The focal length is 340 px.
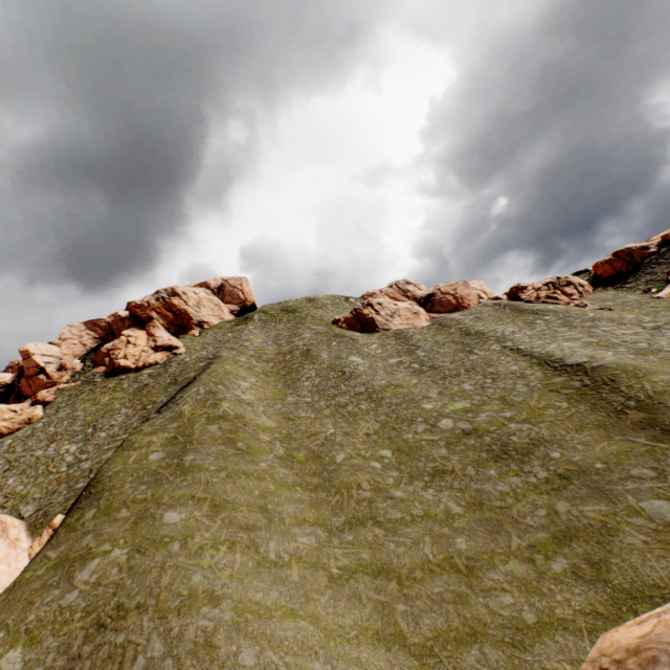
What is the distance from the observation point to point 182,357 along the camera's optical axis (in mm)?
57344

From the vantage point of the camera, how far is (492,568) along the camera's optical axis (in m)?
15.2

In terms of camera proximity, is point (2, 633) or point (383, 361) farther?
point (383, 361)

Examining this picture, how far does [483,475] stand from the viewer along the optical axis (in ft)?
69.1

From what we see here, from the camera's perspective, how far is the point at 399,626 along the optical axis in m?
13.5

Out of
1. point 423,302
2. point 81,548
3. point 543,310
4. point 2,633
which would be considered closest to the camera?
point 2,633

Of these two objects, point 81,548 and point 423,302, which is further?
point 423,302

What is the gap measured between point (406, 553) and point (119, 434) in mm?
35523

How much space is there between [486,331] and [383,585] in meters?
34.6

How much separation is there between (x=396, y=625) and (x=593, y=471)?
13542 millimetres

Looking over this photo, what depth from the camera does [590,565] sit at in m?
14.3

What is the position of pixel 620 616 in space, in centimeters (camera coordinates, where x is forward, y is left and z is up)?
(1234, -1050, -1035)

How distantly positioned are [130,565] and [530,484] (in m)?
21.3

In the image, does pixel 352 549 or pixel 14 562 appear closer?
pixel 352 549

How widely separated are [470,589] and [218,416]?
22565 millimetres

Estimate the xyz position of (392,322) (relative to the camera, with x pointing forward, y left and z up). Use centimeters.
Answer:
(5688, -969, 204)

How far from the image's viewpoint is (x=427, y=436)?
26.2m

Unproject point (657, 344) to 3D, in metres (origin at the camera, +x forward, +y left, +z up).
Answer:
(29.70, -28.64, -0.88)

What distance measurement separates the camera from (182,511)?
62.4ft

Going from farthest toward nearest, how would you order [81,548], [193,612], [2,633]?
1. [81,548]
2. [2,633]
3. [193,612]

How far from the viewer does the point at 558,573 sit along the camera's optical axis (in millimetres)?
14414

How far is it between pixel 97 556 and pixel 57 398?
1820 inches

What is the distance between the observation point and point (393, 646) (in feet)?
41.7
